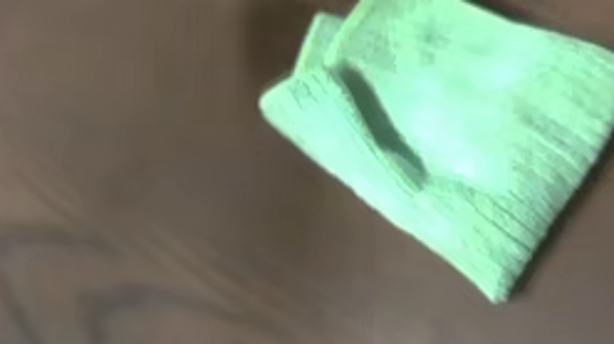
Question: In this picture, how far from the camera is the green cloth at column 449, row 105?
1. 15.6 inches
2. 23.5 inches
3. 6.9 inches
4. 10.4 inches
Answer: 1

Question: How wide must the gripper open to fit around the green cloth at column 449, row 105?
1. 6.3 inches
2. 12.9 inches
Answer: 1

